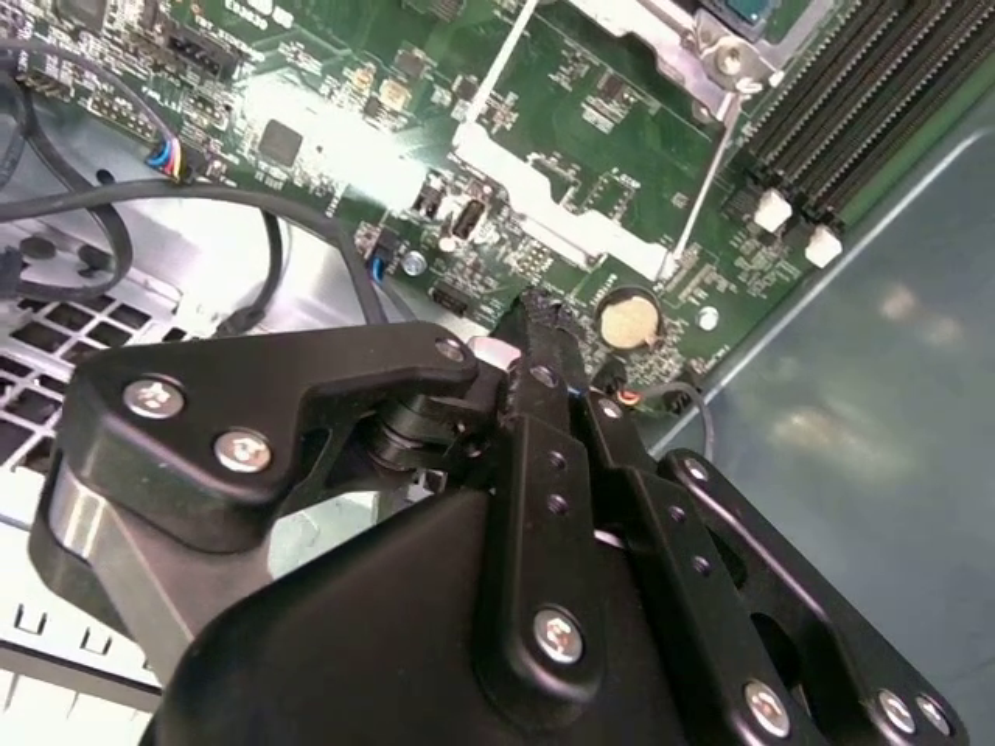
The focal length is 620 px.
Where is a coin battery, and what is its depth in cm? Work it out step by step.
Location: (625, 322)
Edge pixels: (596, 329), (660, 308)
Span in the image = sqrt((660 - 596)^2 + (329 - 308)^2) = 67 px
Actual span: about 2.2 cm
Depth = focal length * actual span / span in the image = 620 * 2.2 / 67 = 20.4 cm
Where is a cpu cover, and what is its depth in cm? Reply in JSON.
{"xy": [684, 38], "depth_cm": 15.8}
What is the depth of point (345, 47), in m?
0.167
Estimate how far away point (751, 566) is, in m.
0.102
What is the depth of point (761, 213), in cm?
17.2
